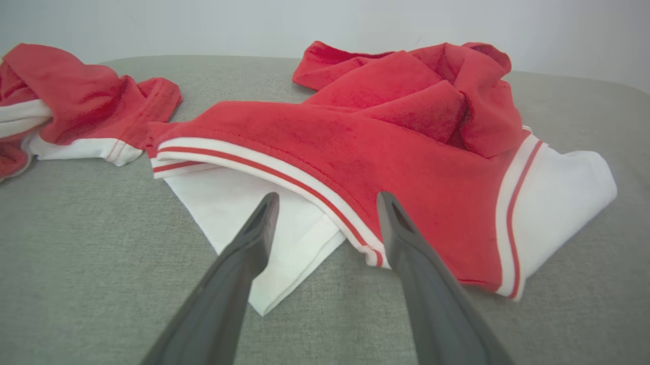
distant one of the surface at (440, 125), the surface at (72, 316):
surface at (440, 125)
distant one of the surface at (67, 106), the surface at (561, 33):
surface at (561, 33)
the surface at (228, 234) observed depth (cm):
16.3
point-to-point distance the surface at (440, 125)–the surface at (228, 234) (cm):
17.4
